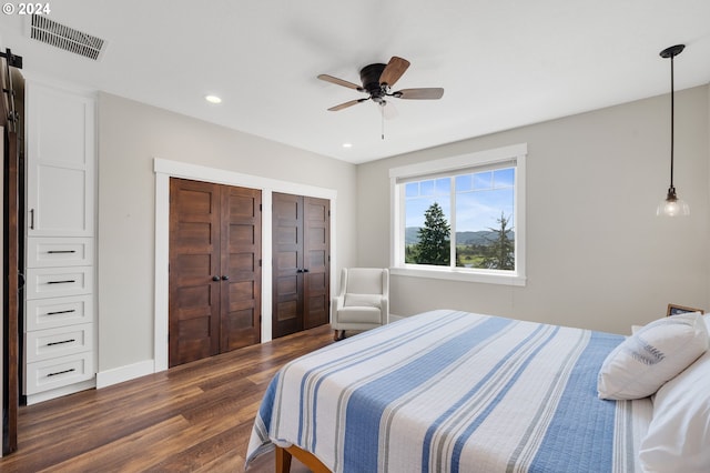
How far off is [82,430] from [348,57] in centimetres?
325

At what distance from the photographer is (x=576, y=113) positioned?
10.2 feet

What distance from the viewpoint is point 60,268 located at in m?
2.48

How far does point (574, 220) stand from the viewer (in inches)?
124

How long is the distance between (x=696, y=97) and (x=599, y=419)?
312 centimetres

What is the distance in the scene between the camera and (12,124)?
7.80 ft

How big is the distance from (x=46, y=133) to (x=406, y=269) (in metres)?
4.18

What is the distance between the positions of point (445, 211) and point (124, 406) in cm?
407

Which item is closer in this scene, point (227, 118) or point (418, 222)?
point (227, 118)

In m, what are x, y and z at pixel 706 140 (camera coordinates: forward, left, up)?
(2.50, -2.98, 0.81)

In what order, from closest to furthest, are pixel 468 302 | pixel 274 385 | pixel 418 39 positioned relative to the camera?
1. pixel 274 385
2. pixel 418 39
3. pixel 468 302

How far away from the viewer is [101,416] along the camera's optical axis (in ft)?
7.29

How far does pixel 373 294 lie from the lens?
169 inches

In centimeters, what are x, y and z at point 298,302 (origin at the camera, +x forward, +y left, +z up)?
(431, 82, -96)

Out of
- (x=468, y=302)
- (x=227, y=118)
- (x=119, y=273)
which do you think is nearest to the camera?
(x=119, y=273)

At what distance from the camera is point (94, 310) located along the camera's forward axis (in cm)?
265

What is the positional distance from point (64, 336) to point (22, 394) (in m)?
0.47

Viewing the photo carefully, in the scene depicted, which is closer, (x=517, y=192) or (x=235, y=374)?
(x=235, y=374)

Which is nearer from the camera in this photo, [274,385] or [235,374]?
[274,385]

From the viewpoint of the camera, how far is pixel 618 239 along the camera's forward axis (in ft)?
9.53

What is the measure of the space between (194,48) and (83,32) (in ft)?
2.18

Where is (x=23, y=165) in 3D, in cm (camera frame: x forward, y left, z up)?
(242, 271, 58)

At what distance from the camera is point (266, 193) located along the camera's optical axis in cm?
391
